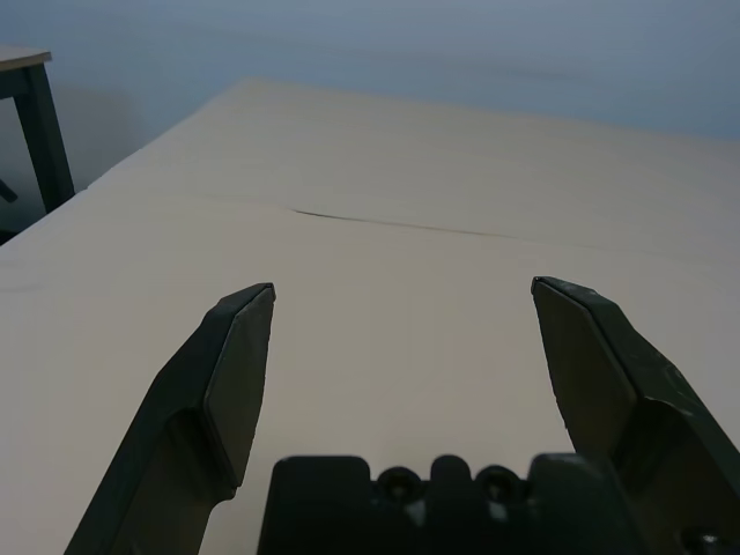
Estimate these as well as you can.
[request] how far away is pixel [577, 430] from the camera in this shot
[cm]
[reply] 9.7
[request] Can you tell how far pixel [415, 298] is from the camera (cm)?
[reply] 31.2
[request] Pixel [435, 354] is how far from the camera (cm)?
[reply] 26.6
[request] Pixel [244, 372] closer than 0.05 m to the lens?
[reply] No
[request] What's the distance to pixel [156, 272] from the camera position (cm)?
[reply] 29.8
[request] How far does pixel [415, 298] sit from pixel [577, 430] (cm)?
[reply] 21.7
